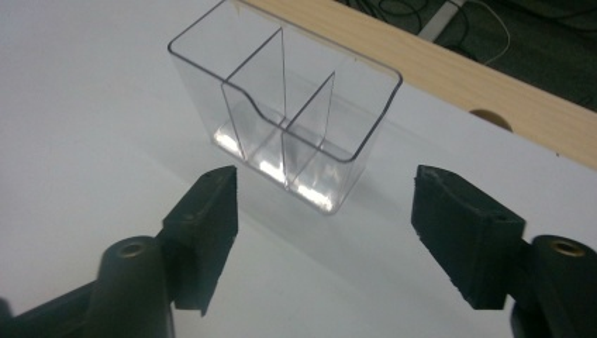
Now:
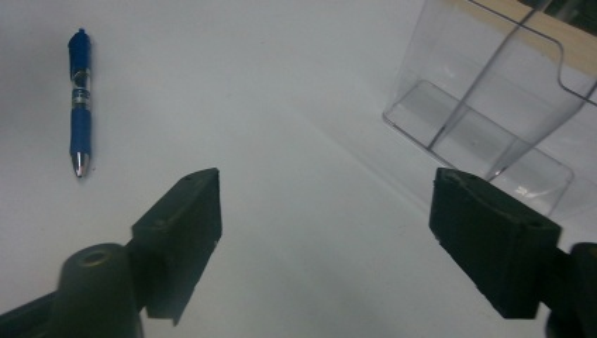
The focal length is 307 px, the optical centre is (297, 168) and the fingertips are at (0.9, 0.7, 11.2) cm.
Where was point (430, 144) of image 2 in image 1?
[249, 158]
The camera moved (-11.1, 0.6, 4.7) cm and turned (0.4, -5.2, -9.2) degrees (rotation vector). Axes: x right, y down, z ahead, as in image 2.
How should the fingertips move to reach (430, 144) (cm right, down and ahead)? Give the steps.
In image 1: (249, 158)
Lens distortion: small
Without the rotation = (249, 158) rotated by (-0.4, 5.2, 9.2) degrees = (279, 155)
Shift in x = 279 - 430 = -151 px
Pixels from centre = 279 - 297 = -18 px
Depth = (focal length · move right - pixels from centre · move ahead) / shift = (307 · (-11.1) - (-18) · 4.7) / (-151) = (-3407.7 - (-84.6)) / (-151) = -3323.1 / (-151) = 22.0 cm
Right of the camera = (x - centre x) · depth / focal length = (430 - 297) · 22.0 / 307 = 9.5 cm
Down from the camera = (y - centre y) · depth / focal length = (144 - 168) · 22.0 / 307 = -1.7 cm
Offset = (right, down, depth) - fingertips = (9.5, -1.7, 22.0) - (0.9, 0.7, 11.2) = (8.6, -2.4, 10.8) cm
Would the fingertips close on that exact spot? no
